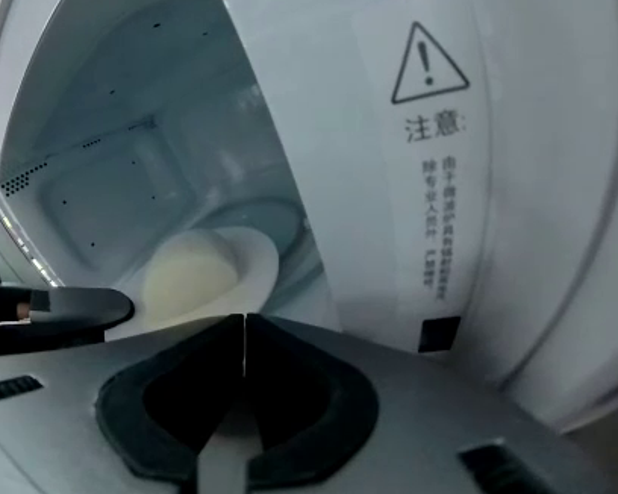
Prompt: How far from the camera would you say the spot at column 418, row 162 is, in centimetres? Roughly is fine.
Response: Approximately 4 cm.

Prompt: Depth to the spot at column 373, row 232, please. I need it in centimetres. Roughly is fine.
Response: Depth: 5 cm.

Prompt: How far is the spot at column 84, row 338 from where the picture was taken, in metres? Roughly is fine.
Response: Roughly 0.11 m.

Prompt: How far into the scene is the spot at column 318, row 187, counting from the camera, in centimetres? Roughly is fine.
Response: 5 cm, roughly.

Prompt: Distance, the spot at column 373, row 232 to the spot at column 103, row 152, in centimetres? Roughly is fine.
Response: The distance is about 34 cm.

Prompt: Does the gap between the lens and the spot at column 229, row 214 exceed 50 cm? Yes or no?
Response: no

